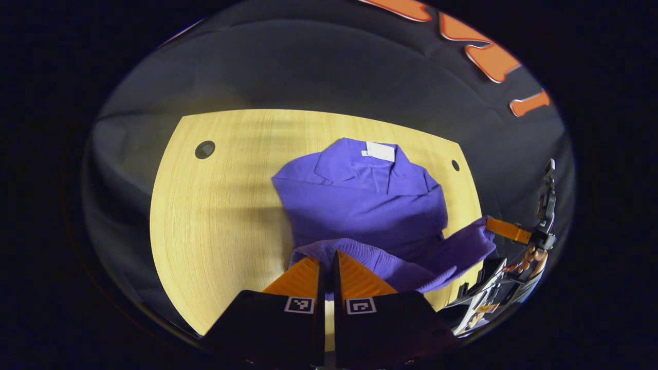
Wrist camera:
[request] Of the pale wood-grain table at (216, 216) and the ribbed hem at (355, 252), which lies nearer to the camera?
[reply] ribbed hem
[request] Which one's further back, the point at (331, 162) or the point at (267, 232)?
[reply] point at (331, 162)
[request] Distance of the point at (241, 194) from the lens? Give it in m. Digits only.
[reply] 0.307
